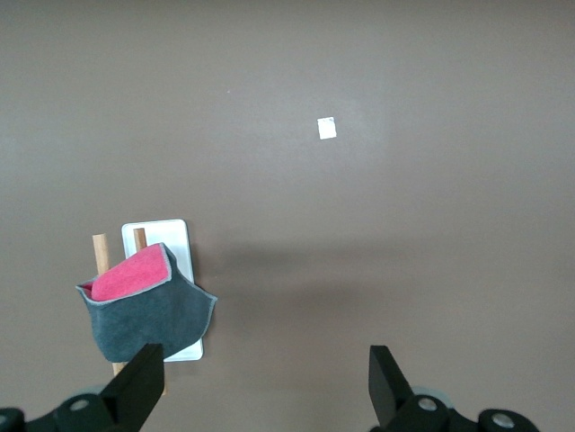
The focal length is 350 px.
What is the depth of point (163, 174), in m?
0.558
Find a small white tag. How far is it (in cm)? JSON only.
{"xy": [326, 125], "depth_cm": 53.6}
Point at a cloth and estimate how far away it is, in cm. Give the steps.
Pixel: (140, 303)
Edge pixels: (94, 337), (191, 283)
Size in pixels = √((191 − 94)² + (337 − 283)²) = 111 px
True size ≈ 14.8 cm
Distance = focal length × true size ÷ size in pixels = 350 × 14.8 ÷ 111 = 46.7 cm
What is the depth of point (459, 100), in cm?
52.1
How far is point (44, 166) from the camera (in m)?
0.567
